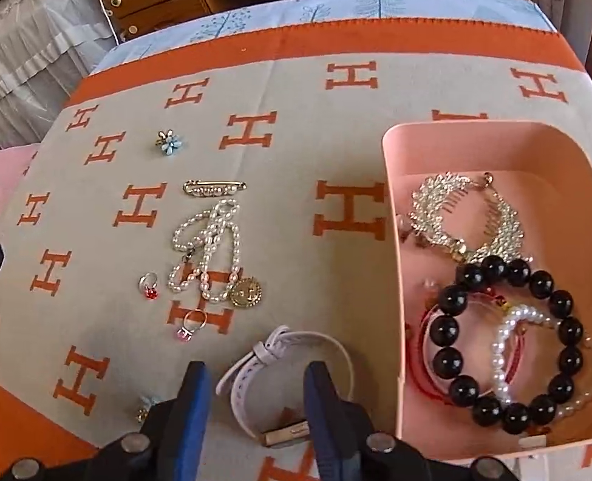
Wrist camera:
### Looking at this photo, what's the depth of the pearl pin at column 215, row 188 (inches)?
11 inches

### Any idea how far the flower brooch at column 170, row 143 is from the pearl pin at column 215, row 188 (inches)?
3 inches

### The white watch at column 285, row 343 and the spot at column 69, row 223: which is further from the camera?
the spot at column 69, row 223

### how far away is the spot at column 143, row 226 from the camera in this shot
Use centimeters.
28 centimeters

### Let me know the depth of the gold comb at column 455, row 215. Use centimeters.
21 centimeters

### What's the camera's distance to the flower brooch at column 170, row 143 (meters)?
0.31 meters

